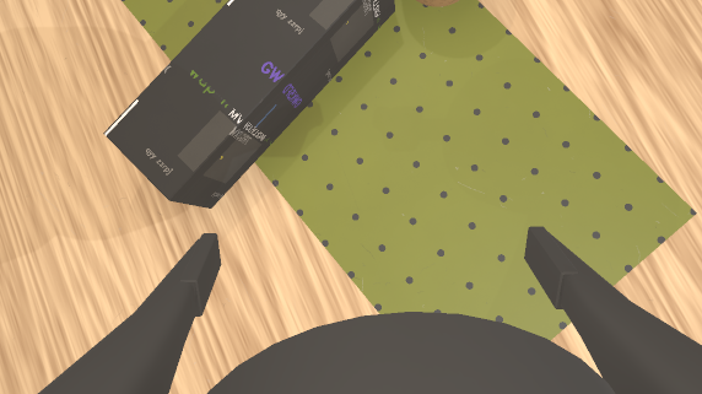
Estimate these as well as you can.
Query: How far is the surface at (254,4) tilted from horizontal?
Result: approximately 0°
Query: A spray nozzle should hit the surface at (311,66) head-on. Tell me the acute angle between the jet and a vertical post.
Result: approximately 90°
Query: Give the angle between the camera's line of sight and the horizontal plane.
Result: approximately 82°
